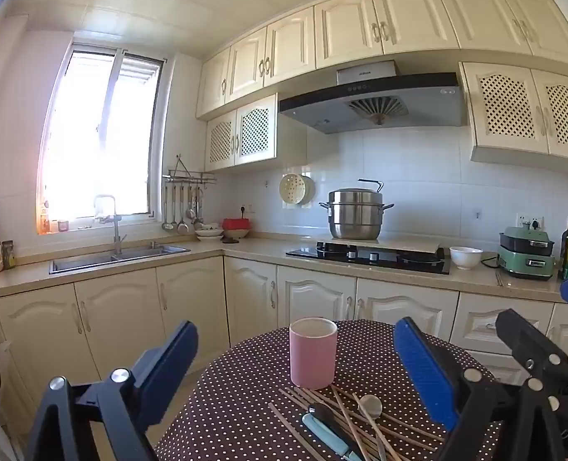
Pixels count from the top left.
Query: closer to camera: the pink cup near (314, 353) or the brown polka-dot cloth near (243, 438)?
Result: the brown polka-dot cloth
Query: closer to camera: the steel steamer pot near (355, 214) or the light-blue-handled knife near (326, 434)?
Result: the light-blue-handled knife
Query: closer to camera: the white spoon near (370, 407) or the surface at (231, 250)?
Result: the white spoon near (370, 407)
